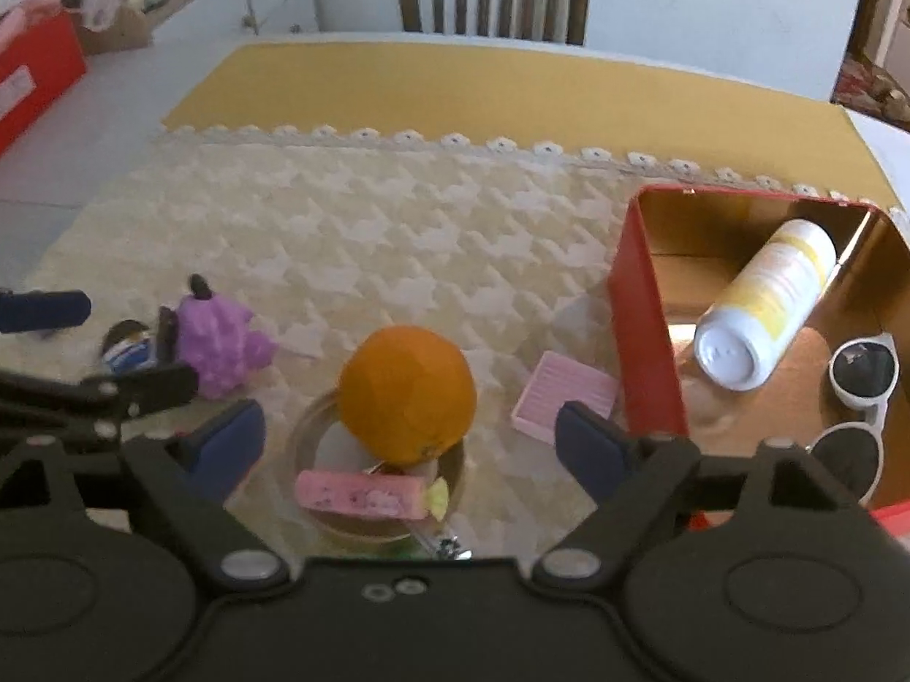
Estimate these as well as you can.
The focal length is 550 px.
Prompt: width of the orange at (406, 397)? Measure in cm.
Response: 5.0 centimeters

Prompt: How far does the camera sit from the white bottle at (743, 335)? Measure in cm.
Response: 20.9 centimeters

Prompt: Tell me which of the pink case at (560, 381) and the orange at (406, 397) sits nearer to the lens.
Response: The orange

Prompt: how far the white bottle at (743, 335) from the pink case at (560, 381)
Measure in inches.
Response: 3.6 inches

